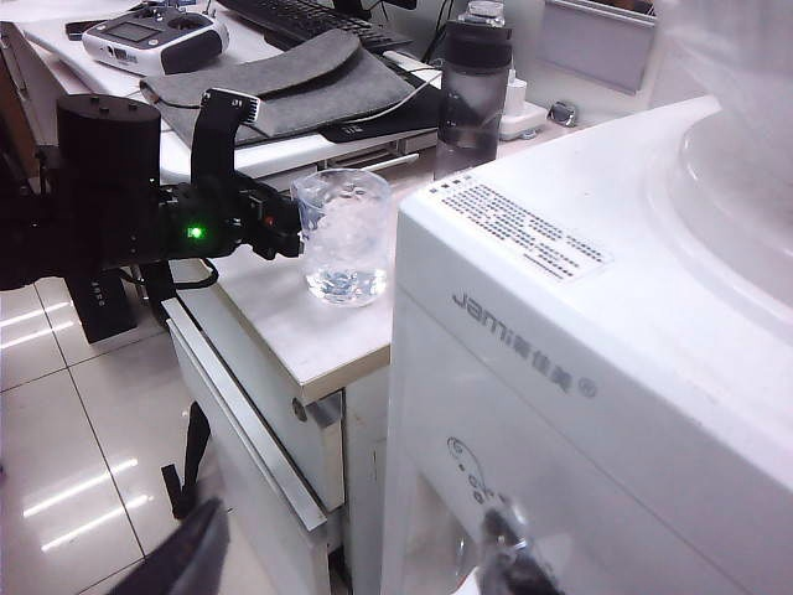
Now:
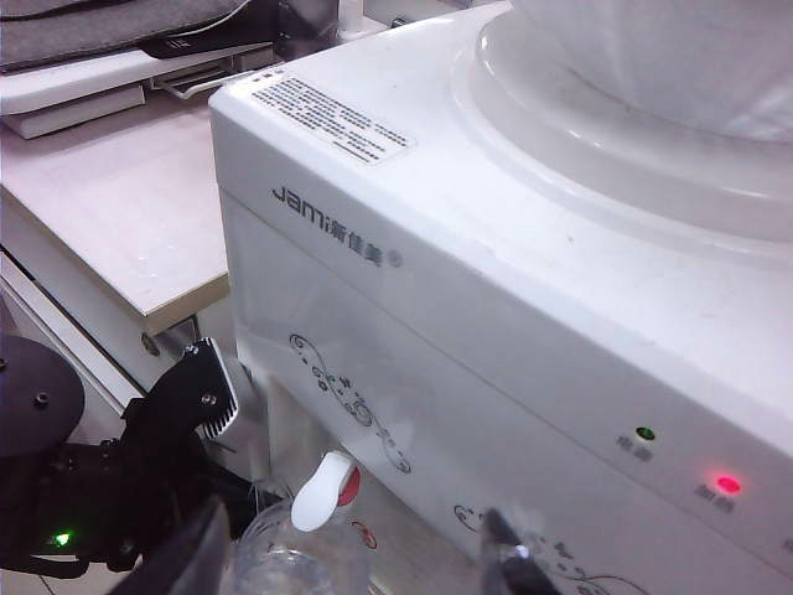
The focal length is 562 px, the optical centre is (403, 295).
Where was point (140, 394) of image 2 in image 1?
[285, 458]
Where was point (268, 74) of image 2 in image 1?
[456, 180]
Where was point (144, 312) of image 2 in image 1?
[301, 382]
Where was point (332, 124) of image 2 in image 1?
[522, 235]
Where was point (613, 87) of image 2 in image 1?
out of view
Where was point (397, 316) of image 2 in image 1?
[581, 448]
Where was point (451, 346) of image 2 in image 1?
[649, 496]
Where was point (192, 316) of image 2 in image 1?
[342, 388]
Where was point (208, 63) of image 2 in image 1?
[377, 147]
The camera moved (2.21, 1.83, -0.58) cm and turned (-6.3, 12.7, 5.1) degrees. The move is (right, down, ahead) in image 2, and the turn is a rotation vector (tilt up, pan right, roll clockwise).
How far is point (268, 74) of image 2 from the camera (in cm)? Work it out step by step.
Match in image 1: (456, 180)
Lens distortion: small
With the camera's turn undone = (456, 180) rotated by (6.3, -12.7, -5.1) degrees = (317, 114)
Shift in x = 317 - 268 = 49 px
Pixels from centre = 317 - 403 = -86 px
Depth = (focal length × move right - pixels from centre × move ahead) / shift = (562 × 2.21 - (-86) × (-0.58)) / 49 = (1242.02 - 49.88) / 49 = 1192.14 / 49 = 24.3 cm
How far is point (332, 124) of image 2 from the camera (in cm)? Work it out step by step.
Match in image 1: (522, 235)
Lens distortion: small
With the camera's turn undone = (522, 235) rotated by (6.3, -12.7, -5.1) degrees = (388, 168)
Shift in x = 388 - 332 = 56 px
Pixels from centre = 388 - 403 = -15 px
Depth = (focal length × move right - pixels from centre × move ahead) / shift = (562 × 2.21 - (-15) × (-0.58)) / 56 = (1242.02 - 8.7) / 56 = 1233.32 / 56 = 22.0 cm
